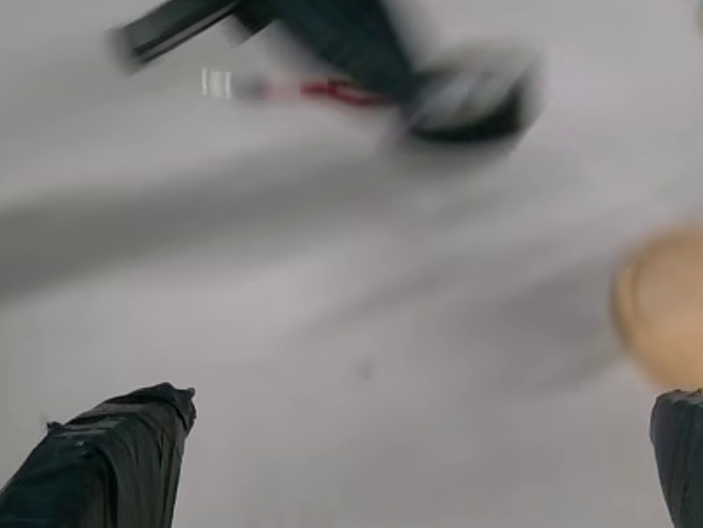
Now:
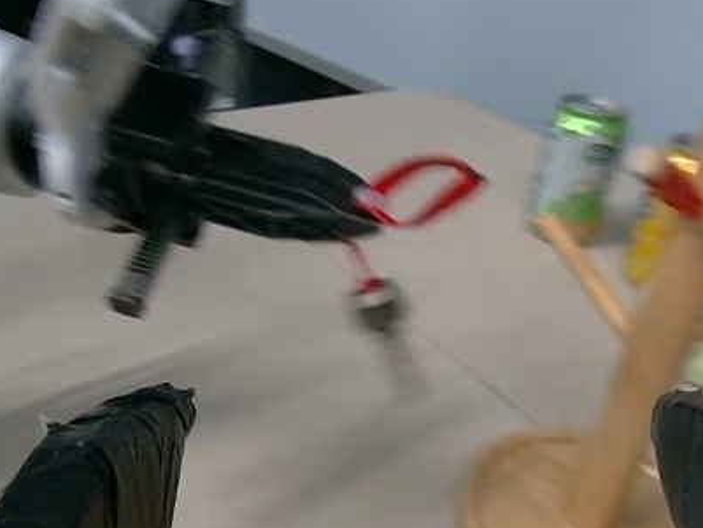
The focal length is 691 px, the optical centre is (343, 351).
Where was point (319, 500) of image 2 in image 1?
[468, 291]
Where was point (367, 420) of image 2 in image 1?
[515, 217]
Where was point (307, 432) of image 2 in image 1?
[454, 228]
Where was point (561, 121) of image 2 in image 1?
out of view
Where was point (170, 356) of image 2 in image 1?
[315, 157]
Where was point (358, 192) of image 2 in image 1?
moved
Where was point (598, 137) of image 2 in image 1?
out of view
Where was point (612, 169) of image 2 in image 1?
out of view
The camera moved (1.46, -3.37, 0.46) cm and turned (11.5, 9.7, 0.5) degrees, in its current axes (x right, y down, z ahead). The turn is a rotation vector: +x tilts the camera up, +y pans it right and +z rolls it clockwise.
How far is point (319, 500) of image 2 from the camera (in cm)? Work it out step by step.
In image 1: (468, 291)
Lens distortion: small
Without the rotation = (468, 291) rotated by (-11.5, -9.7, -0.5) degrees = (350, 430)
Parallax in y = 430 - 500 = -70 px
Pixels from centre = 430 - 351 = 79 px
Depth = (focal length × move down - pixels from centre × move ahead) / parallax = (691 × (-3.37) - 79 × 0.46) / (-70) = (-2328.67 - 36.34) / (-70) = -2365.01 / (-70) = 33.8 cm
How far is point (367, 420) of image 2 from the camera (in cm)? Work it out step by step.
In image 1: (515, 217)
Lens distortion: small
Without the rotation = (515, 217) rotated by (-11.5, -9.7, -0.5) degrees = (392, 358)
Parallax in y = 358 - 420 = -62 px
Pixels from centre = 358 - 351 = 7 px
Depth = (focal length × move down - pixels from centre × move ahead) / parallax = (691 × (-3.37) - 7 × 0.46) / (-62) = (-2328.67 - 3.22) / (-62) = -2331.89 / (-62) = 37.6 cm
